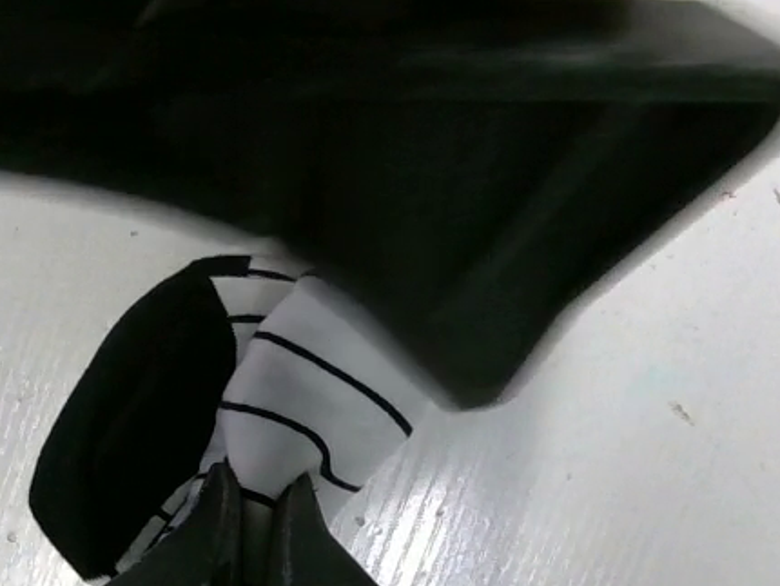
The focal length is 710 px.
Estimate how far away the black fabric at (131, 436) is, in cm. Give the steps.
True size ~ 8.1 cm
Edge pixels: (63, 554), (237, 256)
Size in the image = sqrt((237 - 63)**2 + (554 - 256)**2) = 345 px
Depth = focal length * true size / size in the image = 710 * 8.1 / 345 = 16.7 cm
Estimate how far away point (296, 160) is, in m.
0.08
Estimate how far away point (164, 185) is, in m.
0.08
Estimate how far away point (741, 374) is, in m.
0.18
